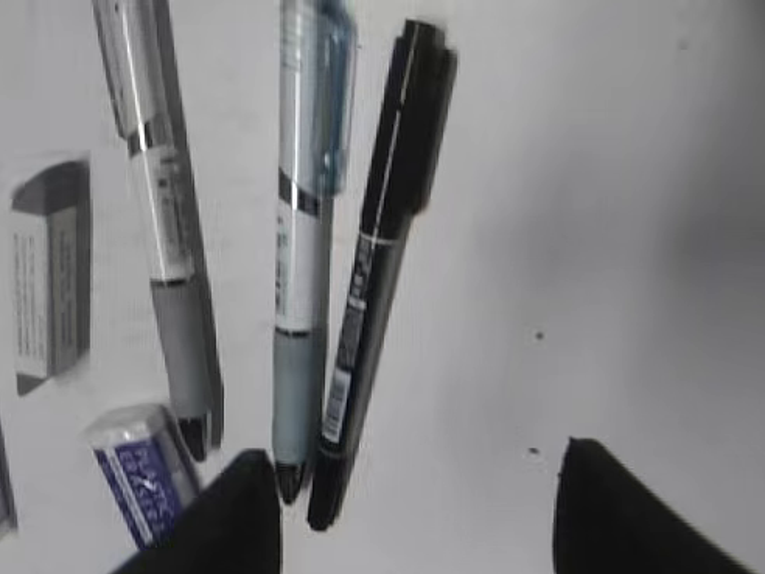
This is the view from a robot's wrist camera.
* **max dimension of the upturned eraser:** 0.055 metres
